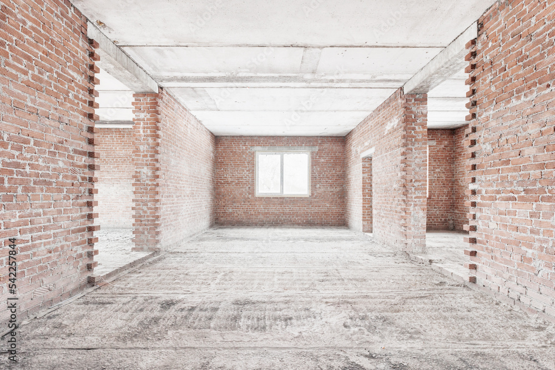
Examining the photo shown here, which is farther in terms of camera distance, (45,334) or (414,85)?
(414,85)

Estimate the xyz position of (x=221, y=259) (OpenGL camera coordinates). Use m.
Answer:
(-0.95, -1.25, -4.89)

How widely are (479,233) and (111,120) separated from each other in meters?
8.95

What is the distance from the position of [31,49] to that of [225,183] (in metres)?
7.55

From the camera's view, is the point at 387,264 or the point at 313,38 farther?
the point at 387,264

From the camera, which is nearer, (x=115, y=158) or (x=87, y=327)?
(x=87, y=327)

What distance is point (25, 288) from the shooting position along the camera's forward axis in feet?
8.37

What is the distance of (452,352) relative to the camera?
205 centimetres

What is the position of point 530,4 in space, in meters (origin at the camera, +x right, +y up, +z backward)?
(2.35, 1.68, -2.71)

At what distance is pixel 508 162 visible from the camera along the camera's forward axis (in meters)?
2.95

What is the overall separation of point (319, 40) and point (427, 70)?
1878mm

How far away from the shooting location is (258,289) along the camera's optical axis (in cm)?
335

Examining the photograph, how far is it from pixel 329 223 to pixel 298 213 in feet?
3.73

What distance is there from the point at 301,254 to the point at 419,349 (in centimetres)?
322

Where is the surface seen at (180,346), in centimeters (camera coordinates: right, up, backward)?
(-71, -118, -212)

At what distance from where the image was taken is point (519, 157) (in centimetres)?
281

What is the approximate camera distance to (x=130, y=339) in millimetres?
2215

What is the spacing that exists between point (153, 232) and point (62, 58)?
10.3 ft

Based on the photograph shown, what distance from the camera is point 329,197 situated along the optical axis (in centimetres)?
1011

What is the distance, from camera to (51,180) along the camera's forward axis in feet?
9.43

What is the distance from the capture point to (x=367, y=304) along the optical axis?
9.59 feet

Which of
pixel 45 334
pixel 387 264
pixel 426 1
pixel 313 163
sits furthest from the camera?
pixel 313 163

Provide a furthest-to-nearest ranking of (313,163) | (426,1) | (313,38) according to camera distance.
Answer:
(313,163)
(313,38)
(426,1)
